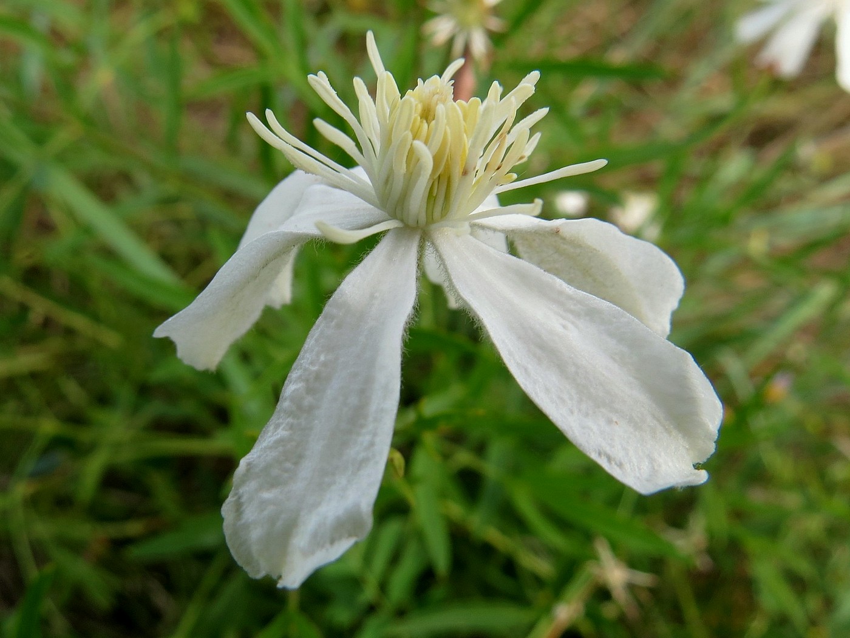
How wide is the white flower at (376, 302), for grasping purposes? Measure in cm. 2.5
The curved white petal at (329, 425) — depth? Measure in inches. 2.0
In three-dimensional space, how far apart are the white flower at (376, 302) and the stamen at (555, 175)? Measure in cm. 1.2
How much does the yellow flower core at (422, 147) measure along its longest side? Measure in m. 0.018
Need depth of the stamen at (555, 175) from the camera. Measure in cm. 5.7
